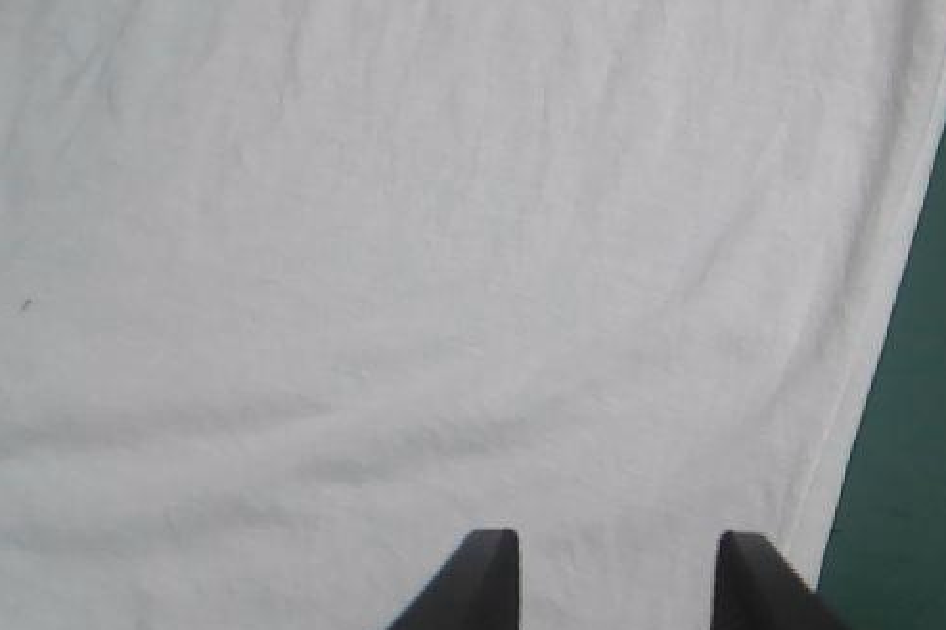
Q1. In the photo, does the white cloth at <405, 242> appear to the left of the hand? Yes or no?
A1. yes

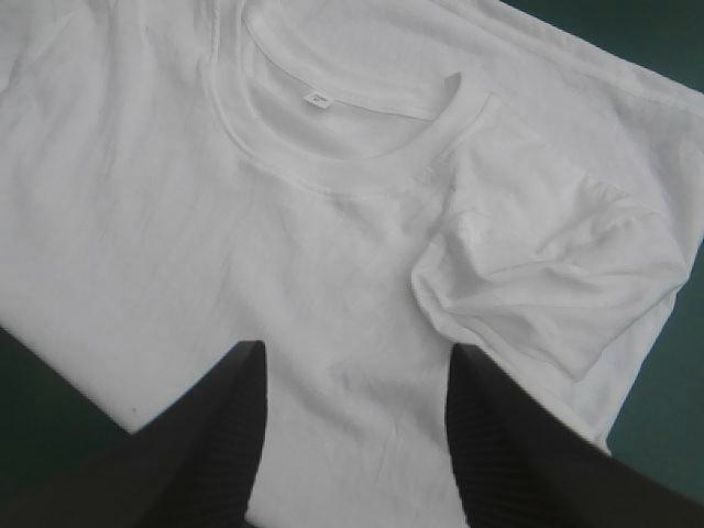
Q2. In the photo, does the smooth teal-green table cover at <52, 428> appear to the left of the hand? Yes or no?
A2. yes

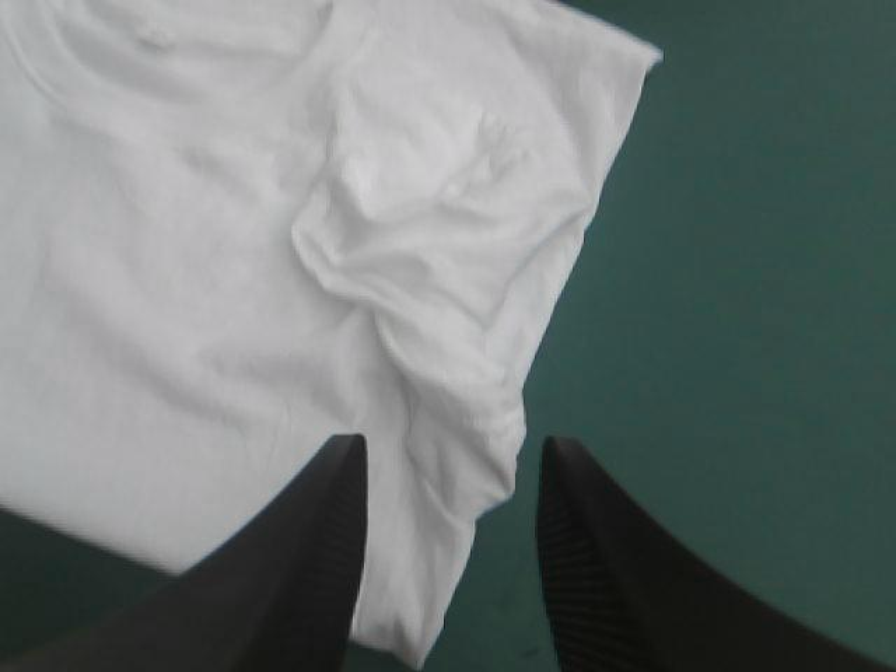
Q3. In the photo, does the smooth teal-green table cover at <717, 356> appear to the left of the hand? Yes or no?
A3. no

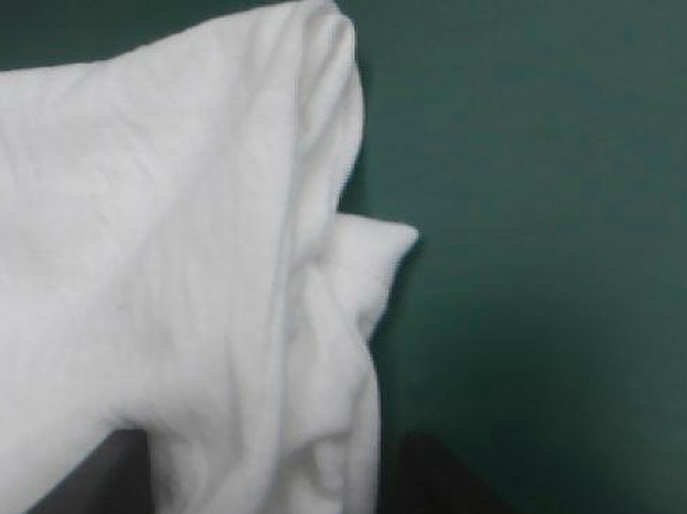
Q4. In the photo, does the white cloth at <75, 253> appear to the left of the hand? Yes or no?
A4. yes

